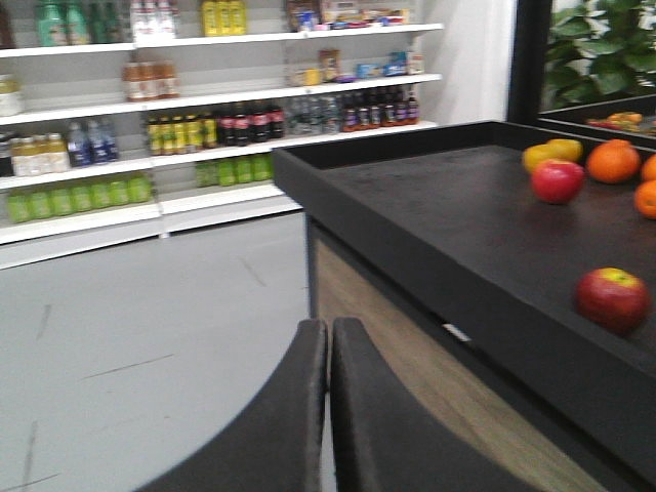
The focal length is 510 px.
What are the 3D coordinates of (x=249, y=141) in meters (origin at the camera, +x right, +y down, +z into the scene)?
(-0.439, -0.518, 2.970)

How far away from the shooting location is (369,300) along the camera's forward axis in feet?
3.519

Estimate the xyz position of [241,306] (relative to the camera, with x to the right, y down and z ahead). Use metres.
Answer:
(-0.336, 0.310, 2.050)

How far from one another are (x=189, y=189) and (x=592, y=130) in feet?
7.748

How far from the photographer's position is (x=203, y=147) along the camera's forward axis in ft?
9.570

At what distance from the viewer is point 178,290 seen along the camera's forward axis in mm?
2212

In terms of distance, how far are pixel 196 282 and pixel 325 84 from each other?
1465 millimetres

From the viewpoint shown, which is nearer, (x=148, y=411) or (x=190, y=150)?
(x=148, y=411)

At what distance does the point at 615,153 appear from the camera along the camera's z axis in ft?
3.596

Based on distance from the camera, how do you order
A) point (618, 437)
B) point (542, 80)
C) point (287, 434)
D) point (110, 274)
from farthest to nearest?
point (110, 274) → point (542, 80) → point (618, 437) → point (287, 434)

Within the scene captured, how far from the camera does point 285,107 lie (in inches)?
125.85

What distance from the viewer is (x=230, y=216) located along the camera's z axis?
2.918 m

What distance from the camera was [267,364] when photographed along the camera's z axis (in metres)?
1.676

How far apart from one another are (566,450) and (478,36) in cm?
285.6

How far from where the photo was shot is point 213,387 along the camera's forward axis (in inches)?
62.32

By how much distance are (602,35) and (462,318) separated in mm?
2671

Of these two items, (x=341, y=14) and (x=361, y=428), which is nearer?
(x=361, y=428)

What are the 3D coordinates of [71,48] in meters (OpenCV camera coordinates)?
(-1.187, -0.854, 2.405)

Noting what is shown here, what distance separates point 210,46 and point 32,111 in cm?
100.0

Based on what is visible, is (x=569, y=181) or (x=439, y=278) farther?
(x=569, y=181)

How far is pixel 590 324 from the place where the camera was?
487 millimetres

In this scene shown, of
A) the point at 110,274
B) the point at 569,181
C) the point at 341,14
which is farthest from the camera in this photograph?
the point at 341,14

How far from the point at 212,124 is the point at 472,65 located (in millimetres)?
1595
